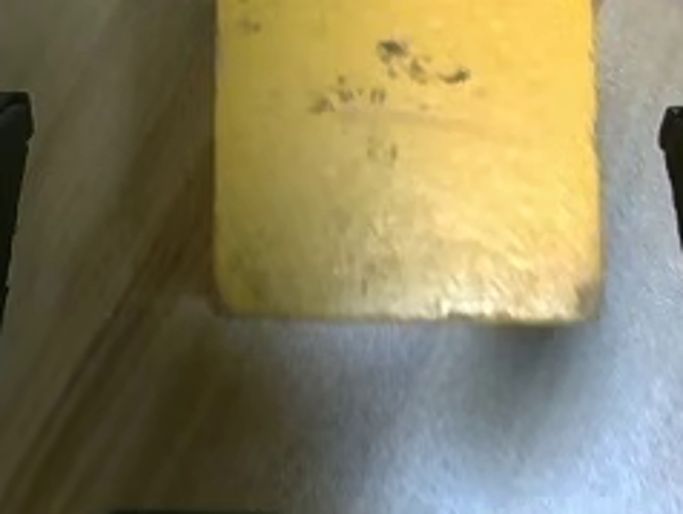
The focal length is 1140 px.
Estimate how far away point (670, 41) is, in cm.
15.3
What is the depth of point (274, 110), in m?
0.112
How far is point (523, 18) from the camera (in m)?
0.114
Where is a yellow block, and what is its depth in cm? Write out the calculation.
Pixel: (411, 122)
Endpoints: (213, 121), (597, 129)
Span in the image = √((597 − 213)² + (129 − 121)²) = 384 px
Actual span ≈ 3.8 cm
Depth = focal length × actual span ÷ span in the image = 1140 × 3.8 ÷ 384 = 11.3 cm
